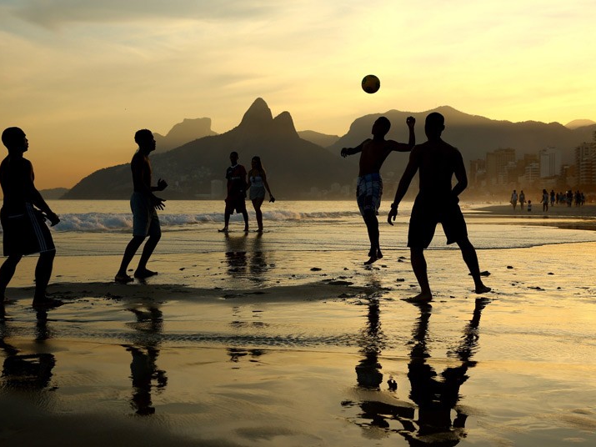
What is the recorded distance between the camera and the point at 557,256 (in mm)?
12151

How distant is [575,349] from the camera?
4.39 m

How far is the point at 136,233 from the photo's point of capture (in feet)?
29.2

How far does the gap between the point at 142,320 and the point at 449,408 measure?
3.12 metres

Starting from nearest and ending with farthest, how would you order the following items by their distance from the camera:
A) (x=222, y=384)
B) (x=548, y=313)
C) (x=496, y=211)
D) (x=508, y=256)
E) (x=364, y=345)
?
1. (x=222, y=384)
2. (x=364, y=345)
3. (x=548, y=313)
4. (x=508, y=256)
5. (x=496, y=211)

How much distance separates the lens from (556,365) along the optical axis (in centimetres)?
392

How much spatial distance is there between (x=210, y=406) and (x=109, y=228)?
21438mm

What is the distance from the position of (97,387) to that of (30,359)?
90 cm

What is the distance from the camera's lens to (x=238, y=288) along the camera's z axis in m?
7.53

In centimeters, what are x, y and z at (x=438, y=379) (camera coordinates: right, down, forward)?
(74, 83, 354)

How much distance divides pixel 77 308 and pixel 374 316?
8.90 feet

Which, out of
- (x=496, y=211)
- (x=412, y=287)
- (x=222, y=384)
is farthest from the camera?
(x=496, y=211)

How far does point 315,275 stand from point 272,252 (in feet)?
13.7

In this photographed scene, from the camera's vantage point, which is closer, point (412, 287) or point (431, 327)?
point (431, 327)

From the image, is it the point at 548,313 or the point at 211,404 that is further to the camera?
the point at 548,313

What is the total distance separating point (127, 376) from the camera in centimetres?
358

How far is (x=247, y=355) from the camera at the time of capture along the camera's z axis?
4134mm

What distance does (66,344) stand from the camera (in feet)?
14.8

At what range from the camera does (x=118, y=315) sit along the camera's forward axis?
5729 millimetres

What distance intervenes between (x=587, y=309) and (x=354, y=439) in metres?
4.21

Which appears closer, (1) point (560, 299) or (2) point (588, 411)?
(2) point (588, 411)

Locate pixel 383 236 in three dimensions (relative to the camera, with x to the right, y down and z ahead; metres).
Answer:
(2.43, 0.37, 18.93)

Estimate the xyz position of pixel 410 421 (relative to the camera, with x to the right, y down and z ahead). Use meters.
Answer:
(0.48, 0.84, 2.84)
